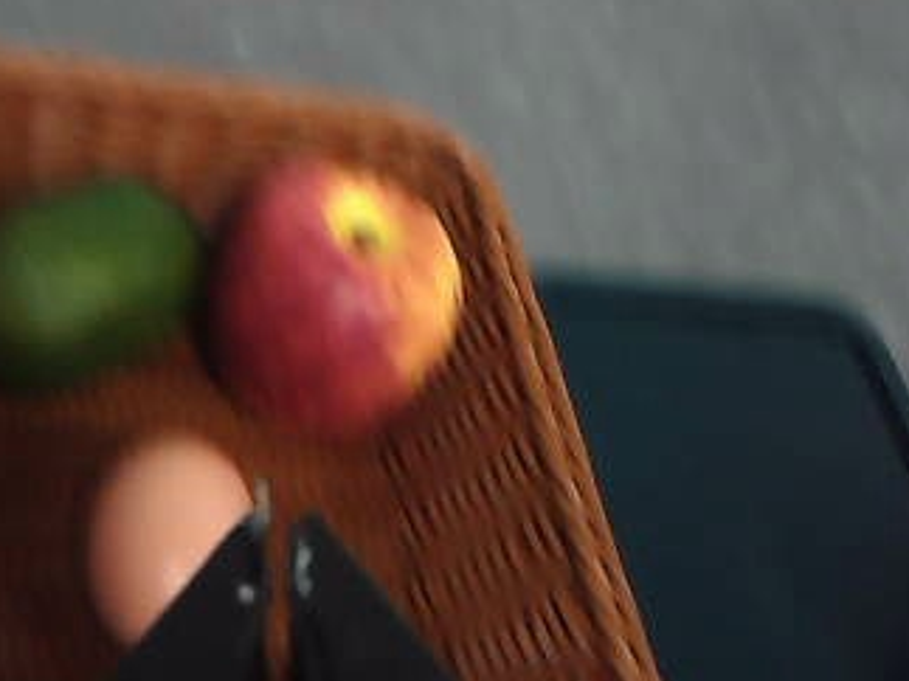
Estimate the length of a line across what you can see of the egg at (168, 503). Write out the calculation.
Physical size ≈ 4.8 cm
Edge pixels: (93, 591), (214, 451)
Size in the image = √((214 − 93)² + (591 − 451)²) = 185 px
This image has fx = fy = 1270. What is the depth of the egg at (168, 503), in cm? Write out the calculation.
Distance from the camera = focal length × physical size ÷ size in the image = 1270 × 4.8 ÷ 185 = 33.0 cm
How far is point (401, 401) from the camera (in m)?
0.367
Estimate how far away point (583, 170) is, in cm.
52.8
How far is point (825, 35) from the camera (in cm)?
65.6
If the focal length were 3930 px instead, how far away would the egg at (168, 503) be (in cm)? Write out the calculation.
Distance from the camera = focal length × physical size ÷ size in the image = 3930 × 4.8 ÷ 185 = 102.0 cm
